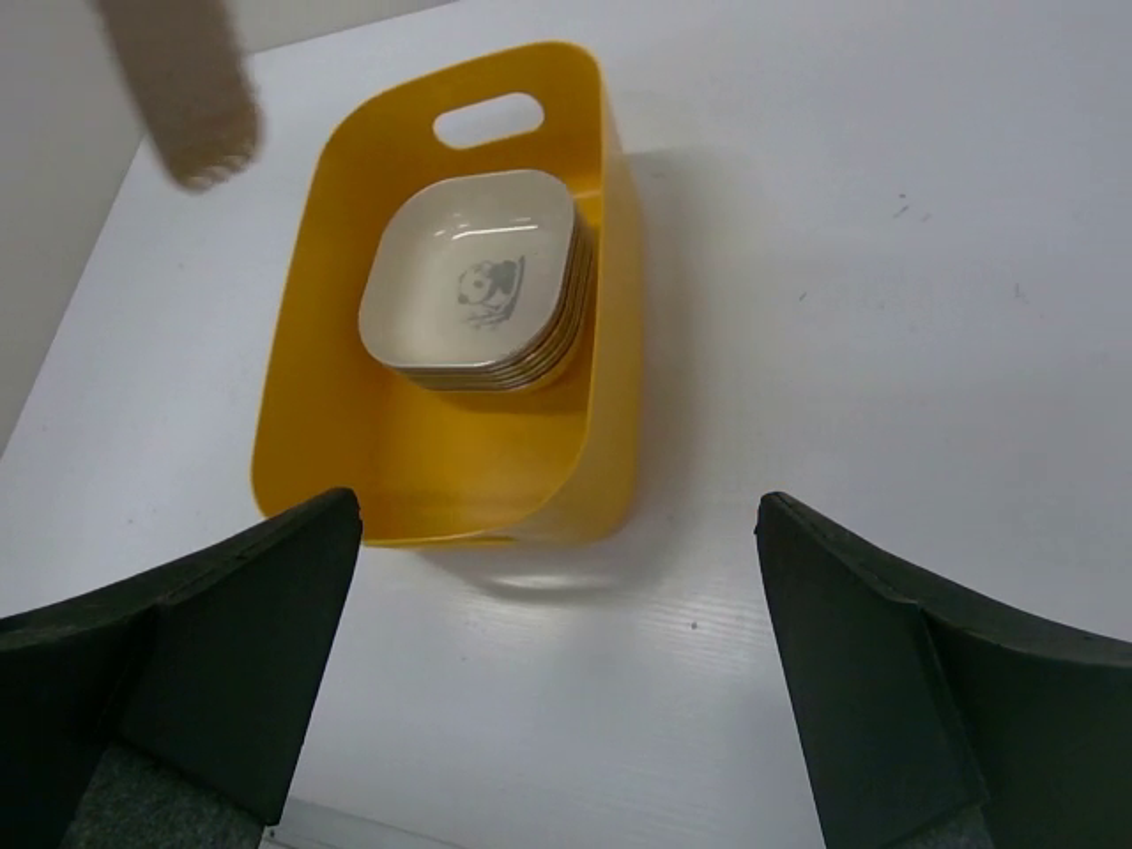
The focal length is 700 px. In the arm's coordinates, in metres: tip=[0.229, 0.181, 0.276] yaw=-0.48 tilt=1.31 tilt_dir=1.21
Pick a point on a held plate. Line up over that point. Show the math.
Held plate: at (177, 89)
Spot straight below the gripper: (765, 638)
Error right in the image: about -0.130 m
Error up in the image: about 0.153 m
Image right, in the arm's axes = (cos(yaw), sin(yaw)) = (cos(-0.48), sin(-0.48)) = (0.887, -0.462)
Image up, in the arm's axes = (-sin(yaw), cos(yaw)) = (0.462, 0.887)
Move = error right * image right + error up * image up = -0.130 * (0.887, -0.462) + 0.153 * (0.462, 0.887) = (-0.045, 0.196) m
New position = tip + move = (0.229, 0.181) + (-0.045, 0.196) = (0.184, 0.377) m
Length of the move = sqrt((-0.045)^2 + 0.196^2) = 0.201 m
Already lined up (within 0.02 m)? 0.201 >= 0.02, so no
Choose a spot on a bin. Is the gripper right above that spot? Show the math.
Bin: at (443, 451)
Spot straight below the gripper: (765, 638)
Error right in the image: about -0.205 m
Error up in the image: about 0.130 m
Image right, in the arm's axes = (cos(yaw), sin(yaw)) = (cos(-0.48), sin(-0.48)) = (0.887, -0.462)
Image up, in the arm's axes = (-sin(yaw), cos(yaw)) = (0.462, 0.887)
Move = error right * image right + error up * image up = -0.205 * (0.887, -0.462) + 0.130 * (0.462, 0.887) = (-0.122, 0.210) m
New position = tip + move = (0.229, 0.181) + (-0.122, 0.210) = (0.107, 0.391) m
Length of the move = sqrt((-0.122)^2 + 0.210^2) = 0.243 m
Lined up (within 0.02 m)? 0.243 >= 0.02, so no
